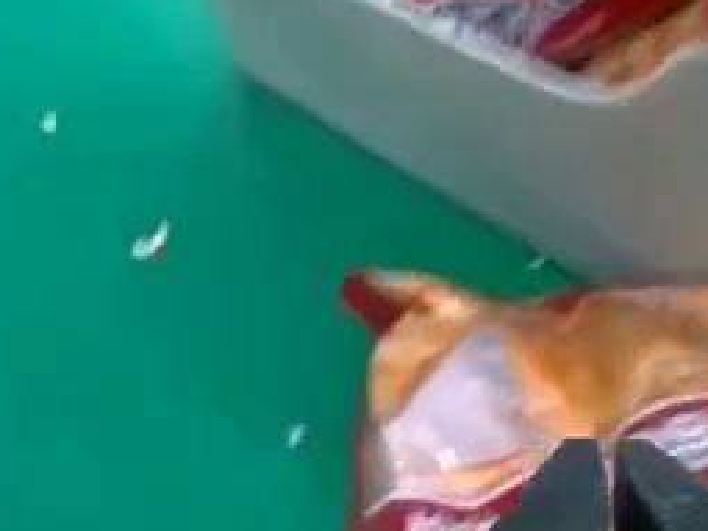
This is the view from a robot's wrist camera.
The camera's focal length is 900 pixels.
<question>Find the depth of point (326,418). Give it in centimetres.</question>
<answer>20.1</answer>
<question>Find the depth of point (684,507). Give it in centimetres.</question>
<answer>8.0</answer>
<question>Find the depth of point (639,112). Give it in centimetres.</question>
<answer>14.6</answer>
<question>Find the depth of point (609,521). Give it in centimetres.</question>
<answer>8.2</answer>
